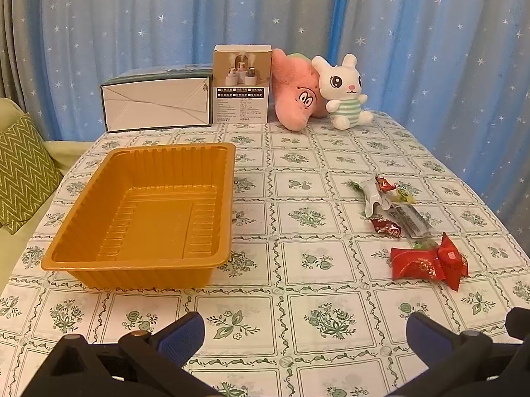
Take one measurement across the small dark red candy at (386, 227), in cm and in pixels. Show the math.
Real size ≈ 4.7 cm
Endpoints: (371, 222), (401, 233)
Apparent size = √((401 − 371)² + (233 − 222)²) = 32 px
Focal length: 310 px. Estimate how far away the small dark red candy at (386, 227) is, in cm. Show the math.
Depth = focal length × real size / apparent size = 310 × 4.7 / 32 = 45.5 cm
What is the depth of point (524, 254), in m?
0.44
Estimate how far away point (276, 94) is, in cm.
69.5
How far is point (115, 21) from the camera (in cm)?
73.9
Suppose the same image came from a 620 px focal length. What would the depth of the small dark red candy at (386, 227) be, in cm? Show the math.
Depth = focal length × real size / apparent size = 620 × 4.7 / 32 = 91.1 cm
